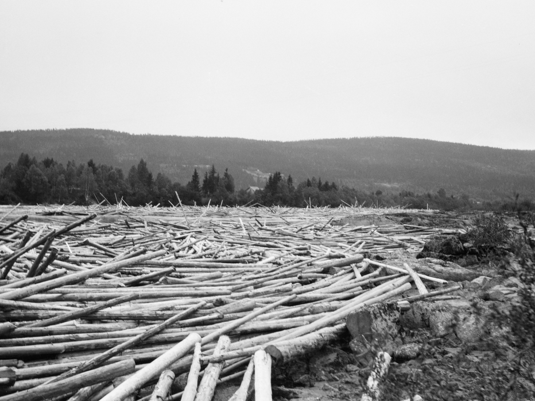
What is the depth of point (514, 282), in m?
5.133
